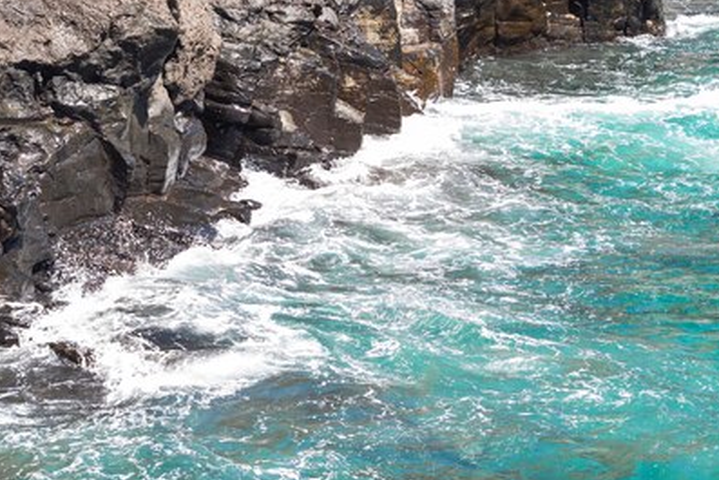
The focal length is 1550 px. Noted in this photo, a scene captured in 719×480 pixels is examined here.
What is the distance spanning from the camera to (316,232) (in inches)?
793

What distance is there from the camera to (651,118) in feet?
85.6

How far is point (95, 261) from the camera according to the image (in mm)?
18125

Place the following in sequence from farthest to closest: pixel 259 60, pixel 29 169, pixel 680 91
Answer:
pixel 680 91, pixel 259 60, pixel 29 169

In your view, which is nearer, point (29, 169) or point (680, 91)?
point (29, 169)

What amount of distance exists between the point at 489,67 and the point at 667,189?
6.59 meters

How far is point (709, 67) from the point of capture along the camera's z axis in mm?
29169

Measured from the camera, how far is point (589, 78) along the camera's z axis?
28.3m

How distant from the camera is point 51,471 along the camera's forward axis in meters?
13.9

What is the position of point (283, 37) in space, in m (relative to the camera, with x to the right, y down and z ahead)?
(-1.10, -2.94, 22.38)

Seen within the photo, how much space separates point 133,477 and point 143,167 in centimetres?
628

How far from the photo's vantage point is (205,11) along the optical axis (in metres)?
21.1

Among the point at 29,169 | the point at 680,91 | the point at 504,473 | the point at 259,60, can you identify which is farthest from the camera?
the point at 680,91

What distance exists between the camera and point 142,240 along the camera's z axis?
1883 centimetres

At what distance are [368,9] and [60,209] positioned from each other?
8.28 m

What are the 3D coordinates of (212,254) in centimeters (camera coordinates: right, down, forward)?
(-182, 18, 1913)

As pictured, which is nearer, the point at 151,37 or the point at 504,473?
the point at 504,473

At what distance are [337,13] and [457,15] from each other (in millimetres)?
4998

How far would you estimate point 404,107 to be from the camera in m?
24.8

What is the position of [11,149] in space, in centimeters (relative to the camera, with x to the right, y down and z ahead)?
(-395, -103, 1748)

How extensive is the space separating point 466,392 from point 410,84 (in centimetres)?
1031

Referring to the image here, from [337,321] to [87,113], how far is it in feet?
12.9

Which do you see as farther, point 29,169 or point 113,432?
point 29,169
